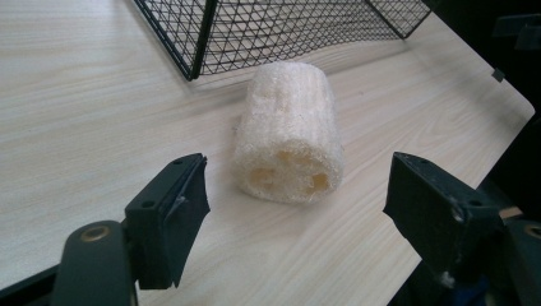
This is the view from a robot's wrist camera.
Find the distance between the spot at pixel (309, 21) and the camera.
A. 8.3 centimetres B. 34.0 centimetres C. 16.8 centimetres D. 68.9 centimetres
B
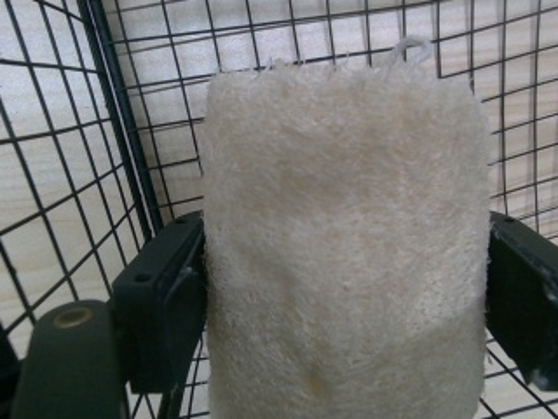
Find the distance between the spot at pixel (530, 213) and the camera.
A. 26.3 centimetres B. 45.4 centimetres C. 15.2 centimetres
C
